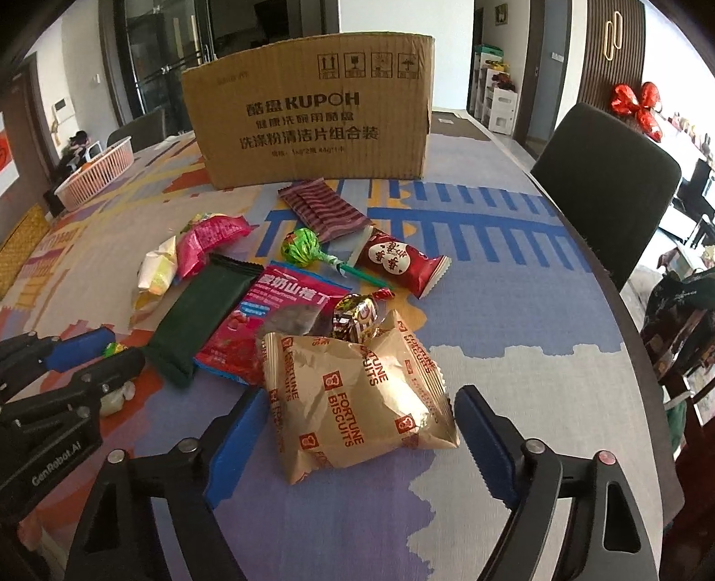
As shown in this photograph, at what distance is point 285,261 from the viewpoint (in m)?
0.194

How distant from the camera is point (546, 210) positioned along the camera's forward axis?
235 millimetres

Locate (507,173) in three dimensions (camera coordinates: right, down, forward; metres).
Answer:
(0.181, -0.147, 0.289)

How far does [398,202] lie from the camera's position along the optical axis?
0.783 ft

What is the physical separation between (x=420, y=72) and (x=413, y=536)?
29.7 centimetres

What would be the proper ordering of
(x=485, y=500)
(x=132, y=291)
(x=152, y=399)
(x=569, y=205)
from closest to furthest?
1. (x=485, y=500)
2. (x=152, y=399)
3. (x=132, y=291)
4. (x=569, y=205)

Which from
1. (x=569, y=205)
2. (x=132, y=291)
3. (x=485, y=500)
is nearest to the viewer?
(x=485, y=500)

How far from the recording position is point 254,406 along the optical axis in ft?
0.305

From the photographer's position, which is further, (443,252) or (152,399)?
(443,252)

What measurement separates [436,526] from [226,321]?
0.469ft

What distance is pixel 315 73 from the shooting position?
182 millimetres

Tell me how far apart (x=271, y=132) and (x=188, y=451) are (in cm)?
25.9

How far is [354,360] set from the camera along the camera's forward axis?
0.335 ft

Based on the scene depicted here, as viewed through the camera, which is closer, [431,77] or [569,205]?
[431,77]

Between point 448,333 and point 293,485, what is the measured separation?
111mm

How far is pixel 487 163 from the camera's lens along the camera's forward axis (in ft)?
1.001

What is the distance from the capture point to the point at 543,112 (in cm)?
218.5

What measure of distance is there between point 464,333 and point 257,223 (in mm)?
186

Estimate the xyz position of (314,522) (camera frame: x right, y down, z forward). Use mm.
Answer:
(-19, 97, 88)

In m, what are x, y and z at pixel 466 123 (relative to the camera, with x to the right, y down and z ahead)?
(0.209, -0.328, 0.448)

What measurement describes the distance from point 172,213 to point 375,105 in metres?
0.244

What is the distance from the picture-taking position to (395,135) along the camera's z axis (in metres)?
0.227

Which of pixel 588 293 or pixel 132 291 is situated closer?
pixel 588 293
